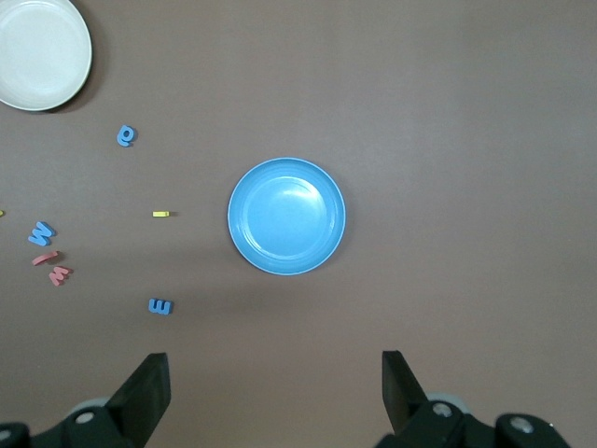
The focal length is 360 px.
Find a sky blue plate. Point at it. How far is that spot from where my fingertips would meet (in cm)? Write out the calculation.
Where the fingertips would meet: pixel (276, 357), depth ≈ 16.4 cm
Sky blue plate: pixel (286, 212), depth ≈ 62.2 cm
Ahead = object depth - fingertip depth = 62.2 - 16.4 = 45.8 cm
Right of the fingertips ≈ -1.3 cm
Down from the fingertips ≈ -8.2 cm
Straight-line distance = √(ahead² + right² + down²) = √(45.8² + (-1.3)² + (-8.2)²) = 46.5 cm
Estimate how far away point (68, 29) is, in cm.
59.1
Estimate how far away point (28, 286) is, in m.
0.639
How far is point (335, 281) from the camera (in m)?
0.638
